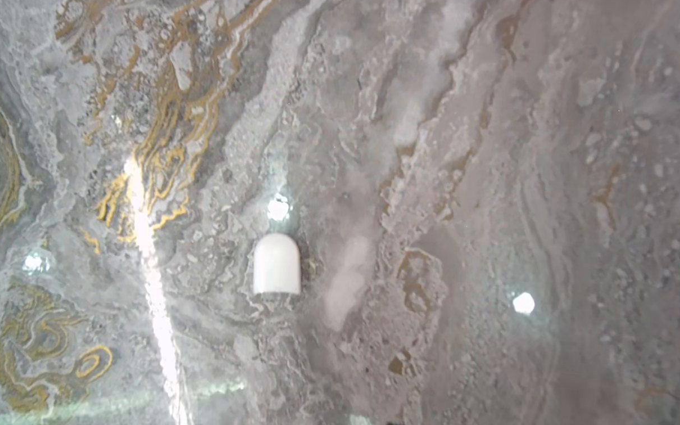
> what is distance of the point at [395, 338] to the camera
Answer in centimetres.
13.7 cm
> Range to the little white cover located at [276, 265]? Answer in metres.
0.127 m
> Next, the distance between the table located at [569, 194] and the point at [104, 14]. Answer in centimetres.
17.7 cm
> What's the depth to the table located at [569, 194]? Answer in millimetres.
142 mm
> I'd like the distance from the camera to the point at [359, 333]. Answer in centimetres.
13.6 cm
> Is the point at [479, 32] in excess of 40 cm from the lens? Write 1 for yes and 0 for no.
0
